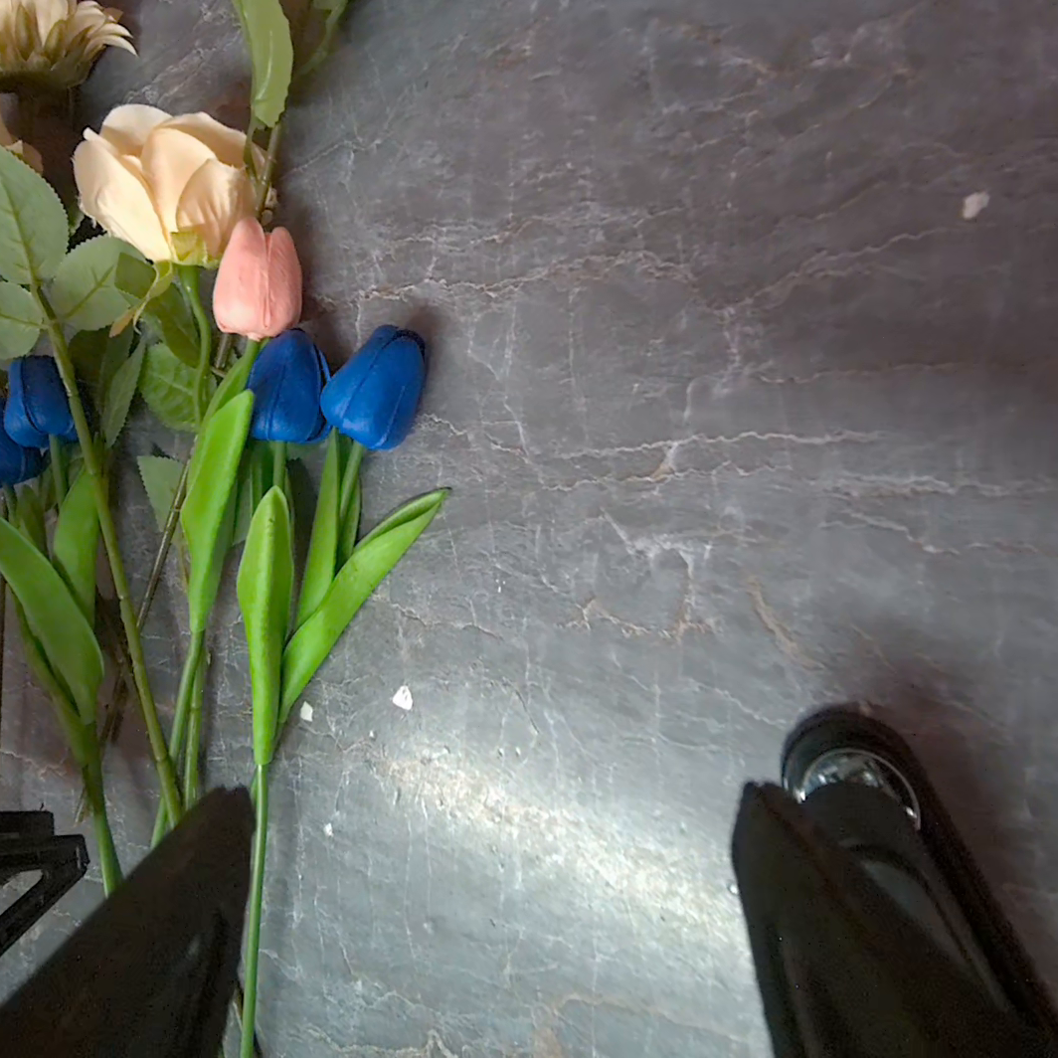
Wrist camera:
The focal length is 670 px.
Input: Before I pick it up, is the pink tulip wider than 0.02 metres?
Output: yes
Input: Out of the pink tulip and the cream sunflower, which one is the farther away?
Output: the cream sunflower
